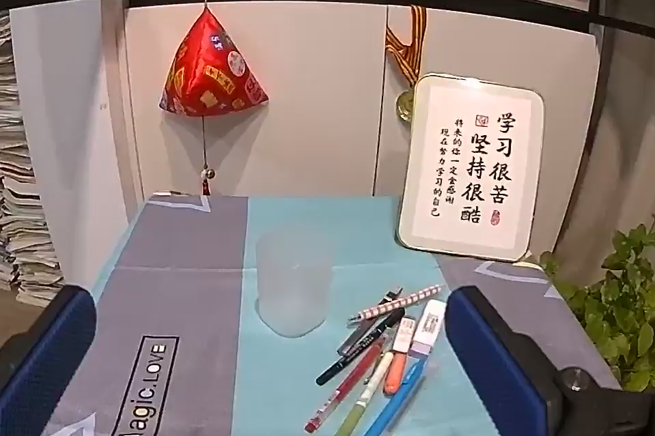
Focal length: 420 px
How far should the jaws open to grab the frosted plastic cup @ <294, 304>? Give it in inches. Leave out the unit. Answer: 2.9
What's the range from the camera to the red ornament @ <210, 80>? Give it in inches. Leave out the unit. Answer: 26.7
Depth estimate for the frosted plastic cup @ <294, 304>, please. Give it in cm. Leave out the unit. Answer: 39.3
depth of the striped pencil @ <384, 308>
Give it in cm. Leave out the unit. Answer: 42.7
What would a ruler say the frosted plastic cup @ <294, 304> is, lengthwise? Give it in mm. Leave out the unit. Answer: 115
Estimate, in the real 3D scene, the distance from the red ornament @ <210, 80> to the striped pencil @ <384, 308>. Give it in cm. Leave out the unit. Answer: 45.0
